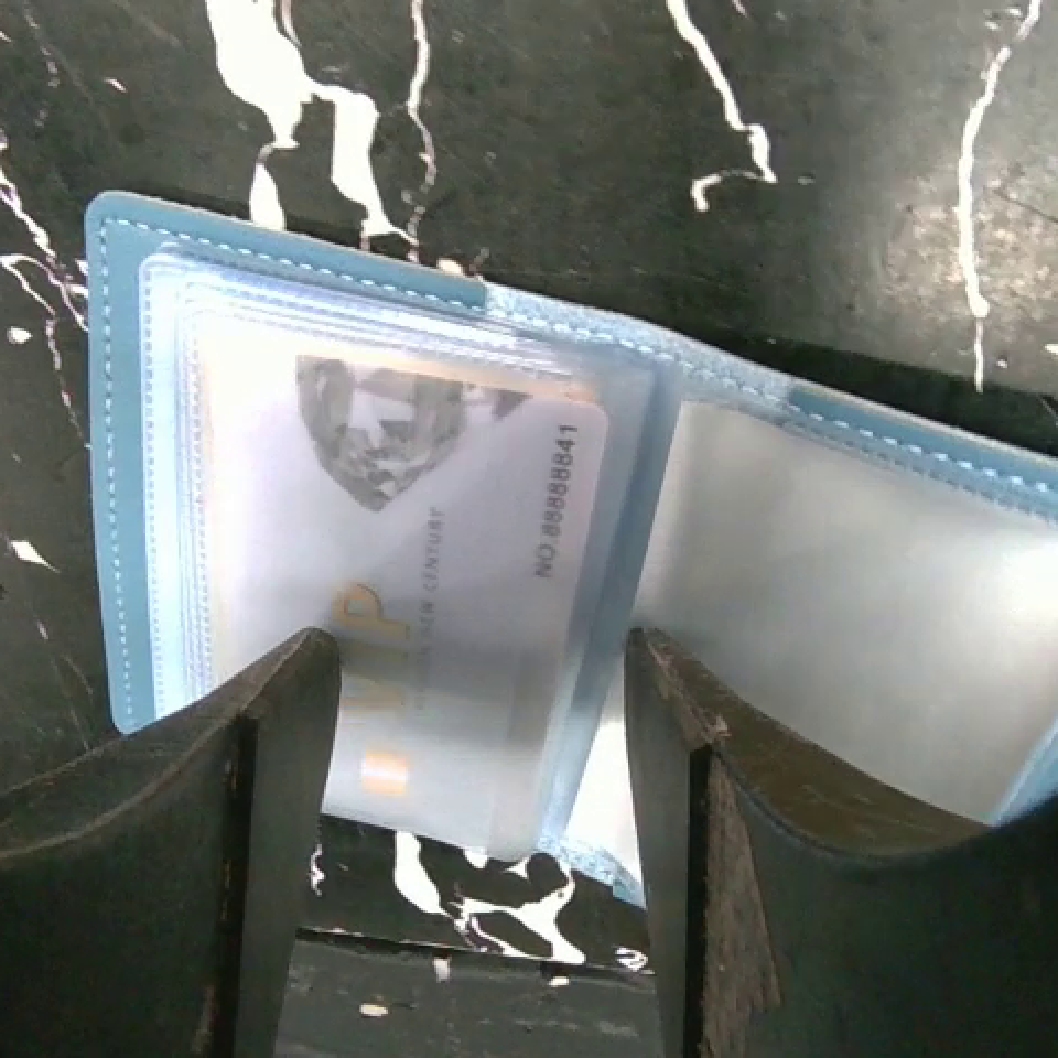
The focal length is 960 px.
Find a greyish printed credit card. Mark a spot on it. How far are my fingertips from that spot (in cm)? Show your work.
Where the fingertips would meet: pixel (476, 652), depth ≈ 14.9 cm
Greyish printed credit card: pixel (397, 463), depth ≈ 13.3 cm
Ahead = object depth − fingertip depth = 13.3 − 14.9 = -1.6 cm
Right of the fingertips ≈ -1.0 cm
Down from the fingertips ≈ -2.8 cm
Distance = √(ahead² + right² + down²) = √((-1.6)² + (-1.0)² + (-2.8)²) = 3.4 cm
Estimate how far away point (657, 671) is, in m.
0.120
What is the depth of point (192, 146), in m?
0.129
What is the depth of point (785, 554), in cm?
13.2
